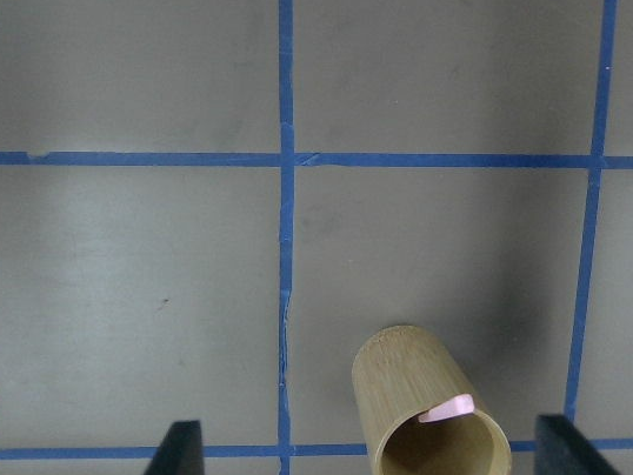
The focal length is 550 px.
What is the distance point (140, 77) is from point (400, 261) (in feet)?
0.773

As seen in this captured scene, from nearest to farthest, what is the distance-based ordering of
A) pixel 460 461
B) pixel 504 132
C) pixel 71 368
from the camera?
pixel 460 461 → pixel 504 132 → pixel 71 368

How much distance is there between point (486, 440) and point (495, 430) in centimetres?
2.2

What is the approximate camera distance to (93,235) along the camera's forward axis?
0.414 meters

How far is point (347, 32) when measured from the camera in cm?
39.1

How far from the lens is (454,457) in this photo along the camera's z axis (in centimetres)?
37.2

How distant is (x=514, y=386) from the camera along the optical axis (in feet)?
1.470

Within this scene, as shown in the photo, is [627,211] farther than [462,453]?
Yes

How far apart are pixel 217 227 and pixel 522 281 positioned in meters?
0.243

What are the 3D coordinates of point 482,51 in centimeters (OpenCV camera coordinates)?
(12.1, -13.6, 39.6)

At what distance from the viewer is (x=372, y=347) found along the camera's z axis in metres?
0.419

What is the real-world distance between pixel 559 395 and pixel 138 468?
13.86 inches

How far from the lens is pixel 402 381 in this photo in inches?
13.62

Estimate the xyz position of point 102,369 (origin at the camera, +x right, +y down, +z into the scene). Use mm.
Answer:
(-168, 104, 435)

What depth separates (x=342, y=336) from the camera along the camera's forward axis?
435mm

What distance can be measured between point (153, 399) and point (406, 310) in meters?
0.214

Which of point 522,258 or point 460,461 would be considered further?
point 522,258

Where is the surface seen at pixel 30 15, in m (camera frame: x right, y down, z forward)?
(-0.200, -0.155, 0.383)

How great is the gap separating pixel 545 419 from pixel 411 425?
0.301 metres

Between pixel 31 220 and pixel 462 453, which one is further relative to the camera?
pixel 31 220

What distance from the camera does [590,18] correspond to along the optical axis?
393 millimetres

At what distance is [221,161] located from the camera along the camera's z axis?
40.6 cm

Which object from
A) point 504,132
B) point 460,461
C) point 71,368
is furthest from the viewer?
point 71,368
